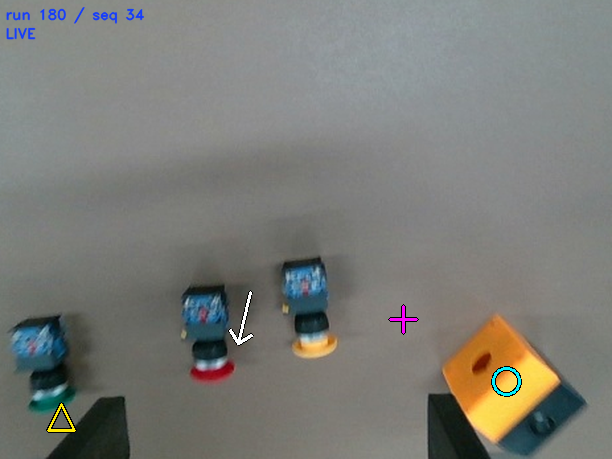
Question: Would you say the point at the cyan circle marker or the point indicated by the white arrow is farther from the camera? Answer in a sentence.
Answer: Between the point at the cyan circle marker and the point indicated by the white arrow, the object deeper in the scene is the point indicated by the white arrow.

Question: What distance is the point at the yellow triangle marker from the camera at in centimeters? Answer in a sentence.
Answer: The camera depth at the point at the yellow triangle marker is 48.6 cm.

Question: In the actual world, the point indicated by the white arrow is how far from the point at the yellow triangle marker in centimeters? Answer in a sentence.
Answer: Going straight from the point indicated by the white arrow to the point at the yellow triangle marker covers 18.7 cm.

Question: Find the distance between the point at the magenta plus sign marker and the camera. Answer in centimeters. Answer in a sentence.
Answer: From the viewpoint of this photo, the point at the magenta plus sign marker is 45.4 cm away.

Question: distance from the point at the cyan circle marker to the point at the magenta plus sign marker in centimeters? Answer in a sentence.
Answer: Measured in 3D, the distance from the point at the cyan circle marker to the point at the magenta plus sign marker is 10.1 cm.

